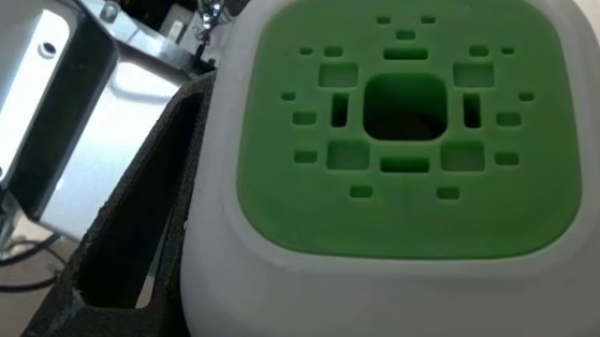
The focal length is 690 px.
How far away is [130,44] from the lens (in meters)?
0.438

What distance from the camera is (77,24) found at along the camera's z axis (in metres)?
0.413

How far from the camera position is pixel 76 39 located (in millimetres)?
414

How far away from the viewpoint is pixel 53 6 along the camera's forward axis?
40.4 centimetres

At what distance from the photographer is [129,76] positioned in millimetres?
430

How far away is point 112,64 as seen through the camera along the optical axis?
0.429 meters

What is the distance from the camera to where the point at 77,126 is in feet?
1.462

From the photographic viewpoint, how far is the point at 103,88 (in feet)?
1.427
